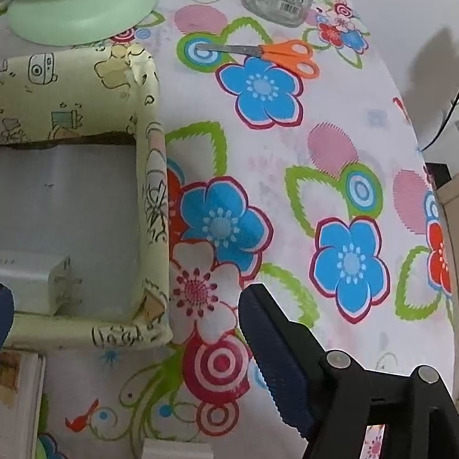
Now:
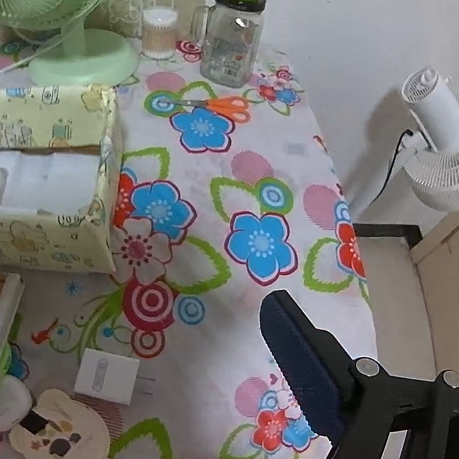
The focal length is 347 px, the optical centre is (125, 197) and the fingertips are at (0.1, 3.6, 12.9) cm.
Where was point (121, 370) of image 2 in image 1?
out of view
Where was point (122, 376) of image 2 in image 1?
out of view
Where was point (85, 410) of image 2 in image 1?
out of view
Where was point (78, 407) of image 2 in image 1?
out of view
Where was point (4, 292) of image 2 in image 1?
[19, 383]
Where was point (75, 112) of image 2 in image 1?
[86, 91]
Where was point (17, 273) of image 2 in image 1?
[34, 351]
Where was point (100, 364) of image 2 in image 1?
out of view
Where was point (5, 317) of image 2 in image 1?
[29, 410]
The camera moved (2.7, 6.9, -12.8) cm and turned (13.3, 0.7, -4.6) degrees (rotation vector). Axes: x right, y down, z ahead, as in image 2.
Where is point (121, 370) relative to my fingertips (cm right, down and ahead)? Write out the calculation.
Same point in image 1: out of view, so can't triangulate
Estimated depth ≈ 24.8 cm
Right of the camera ≈ -0.3 cm
Down from the camera ≈ 13.6 cm
Offset = (right, down, depth) - fingertips = (-0.3, 13.6, 24.8) - (0.1, 3.6, 12.9) = (-0.4, 10.0, 11.9) cm
Between the fingers? no
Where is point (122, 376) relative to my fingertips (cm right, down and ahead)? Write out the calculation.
Same point in image 1: out of view, so can't triangulate
Estimated depth ≈ 24.5 cm
Right of the camera ≈ -0.2 cm
Down from the camera ≈ 13.9 cm
Offset = (right, down, depth) - fingertips = (-0.2, 13.9, 24.5) - (0.1, 3.6, 12.9) = (-0.3, 10.3, 11.6) cm
Between the fingers? no
